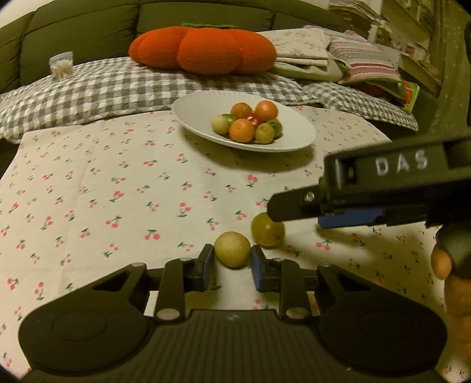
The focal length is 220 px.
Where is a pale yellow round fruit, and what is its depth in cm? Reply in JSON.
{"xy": [231, 245], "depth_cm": 14.8}
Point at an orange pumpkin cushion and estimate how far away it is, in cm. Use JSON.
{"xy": [200, 51], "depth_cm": 33.6}
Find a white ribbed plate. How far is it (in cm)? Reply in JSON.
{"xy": [195, 109], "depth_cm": 31.2}
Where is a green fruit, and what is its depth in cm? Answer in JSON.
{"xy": [265, 132], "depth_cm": 27.4}
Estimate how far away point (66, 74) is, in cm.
37.8
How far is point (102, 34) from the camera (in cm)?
55.6
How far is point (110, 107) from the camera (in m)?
0.322
